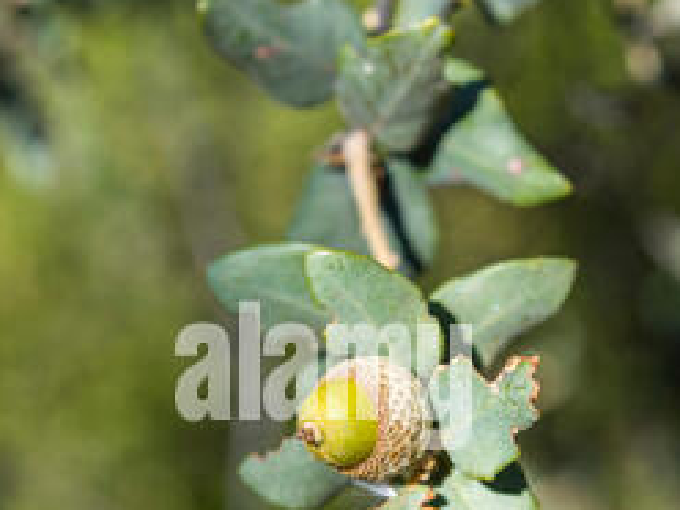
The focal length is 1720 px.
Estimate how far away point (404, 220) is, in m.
0.265
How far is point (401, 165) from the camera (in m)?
0.265
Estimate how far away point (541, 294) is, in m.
0.238
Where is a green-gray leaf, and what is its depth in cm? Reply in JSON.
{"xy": [505, 300], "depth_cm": 23.8}
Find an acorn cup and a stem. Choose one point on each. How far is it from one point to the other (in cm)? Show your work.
Acorn cup: pixel (368, 420), depth ≈ 22.8 cm
Stem: pixel (368, 196), depth ≈ 24.9 cm
Difference across the image ≈ 3.2 cm
Depth difference = 24.9 - 22.8 = 2.1 cm
Straight-line distance = √(difference across the image² + depth difference²) = √(3.2² + 2.1²) = 3.8 cm
